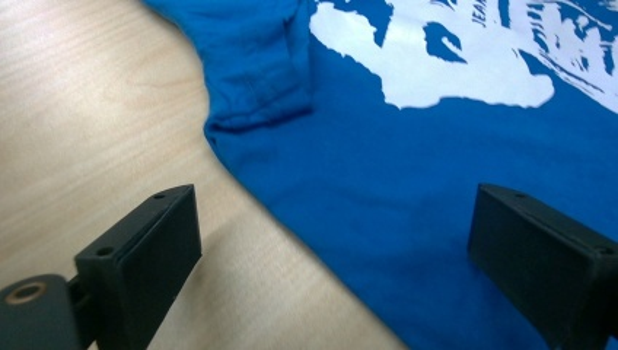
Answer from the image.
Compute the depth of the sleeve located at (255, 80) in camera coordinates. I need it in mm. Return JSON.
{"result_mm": 126}
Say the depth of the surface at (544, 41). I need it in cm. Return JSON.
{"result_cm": 15.2}
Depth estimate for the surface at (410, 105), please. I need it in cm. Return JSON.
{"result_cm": 13.2}
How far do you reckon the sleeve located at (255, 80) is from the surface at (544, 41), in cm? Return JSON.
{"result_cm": 14.0}
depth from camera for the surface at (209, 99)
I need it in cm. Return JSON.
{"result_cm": 13.7}
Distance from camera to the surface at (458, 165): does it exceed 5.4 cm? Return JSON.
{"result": true}
